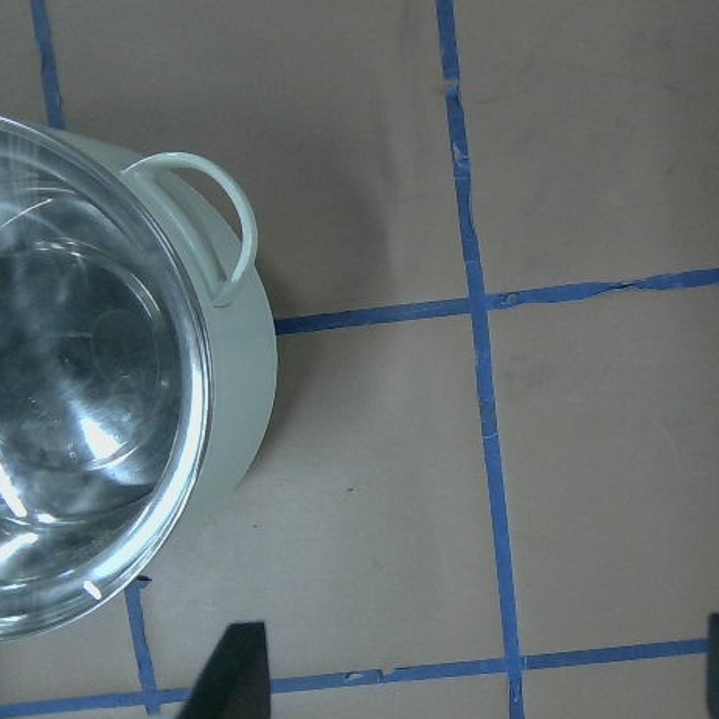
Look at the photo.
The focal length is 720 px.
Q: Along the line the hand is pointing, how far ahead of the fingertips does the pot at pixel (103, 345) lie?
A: 264 millimetres.
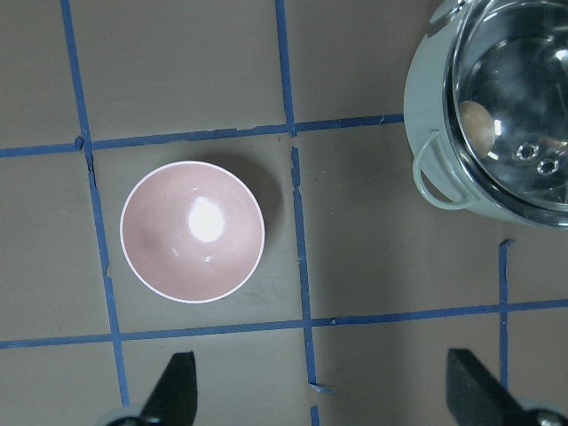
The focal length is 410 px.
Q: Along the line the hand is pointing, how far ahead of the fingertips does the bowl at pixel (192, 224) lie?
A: 327 millimetres.
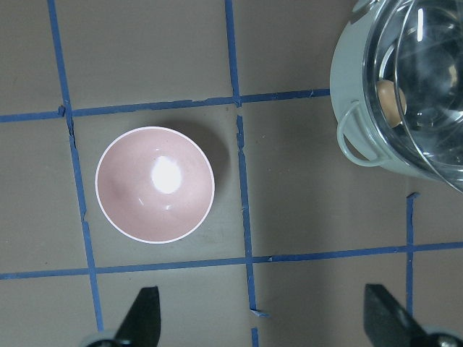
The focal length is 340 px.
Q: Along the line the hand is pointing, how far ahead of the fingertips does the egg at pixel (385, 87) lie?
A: 241 millimetres.
